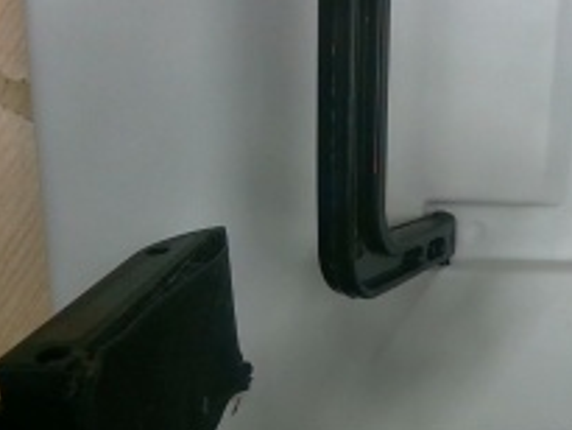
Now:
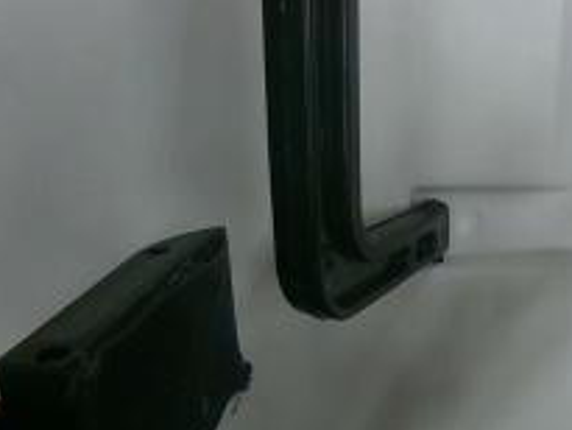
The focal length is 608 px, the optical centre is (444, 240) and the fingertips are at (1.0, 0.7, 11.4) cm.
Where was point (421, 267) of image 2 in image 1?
[431, 267]
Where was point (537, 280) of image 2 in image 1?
[530, 283]
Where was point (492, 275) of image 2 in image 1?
[491, 277]
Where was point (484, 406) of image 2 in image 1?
[483, 393]
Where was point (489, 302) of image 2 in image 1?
[489, 301]
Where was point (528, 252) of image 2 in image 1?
[523, 259]
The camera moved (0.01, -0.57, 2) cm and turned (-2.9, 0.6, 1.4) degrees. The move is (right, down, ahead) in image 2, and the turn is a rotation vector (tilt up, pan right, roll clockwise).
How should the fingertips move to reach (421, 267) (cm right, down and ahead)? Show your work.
Match in image 1: (431, 267)
Lens distortion: small
With the camera's turn undone = (431, 267) rotated by (2.9, -0.6, -1.4) degrees = (425, 237)
Shift in y = 237 - 267 = -30 px
Pixels from centre = 237 - 240 = -3 px
Depth = (focal length × move down - pixels from centre × move ahead) / shift = (608 × (-0.57) - (-3) × 2) / (-30) = (-346.56 - (-6)) / (-30) = -340.56 / (-30) = 11.4 cm
Right of the camera = (x - centre x) × depth / focal length = (421 - 444) × 11.4 / 608 = -0.4 cm
Down from the camera = (y - centre y) × depth / focal length = (267 - 240) × 11.4 / 608 = 0.5 cm
From the fingertips = (right, down, depth) - fingertips = (-0.4, 0.5, 11.4) - (1.0, 0.7, 11.4) = (-1.4, -0.2, 0.0) cm
Would the fingertips close on that exact spot? yes
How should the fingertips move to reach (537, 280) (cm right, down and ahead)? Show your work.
Match in image 1: (530, 283)
Lens distortion: small
With the camera's turn undone = (530, 283) rotated by (2.9, -0.6, -1.4) degrees = (524, 250)
Shift in y = 250 - 280 = -30 px
Pixels from centre = 250 - 240 = 10 px
Depth = (focal length × move down - pixels from centre × move ahead) / shift = (608 × (-0.57) - 10 × 2) / (-30) = (-346.56 - 20) / (-30) = -366.56 / (-30) = 12.2 cm
Right of the camera = (x - centre x) × depth / focal length = (537 - 444) × 12.2 / 608 = 1.9 cm
Down from the camera = (y - centre y) × depth / focal length = (280 - 240) × 12.2 / 608 = 0.8 cm
From the fingertips = (right, down, depth) - fingertips = (1.9, 0.8, 12.2) - (1.0, 0.7, 11.4) = (0.9, 0.1, 0.8) cm
Would the fingertips close on that exact spot? maybe
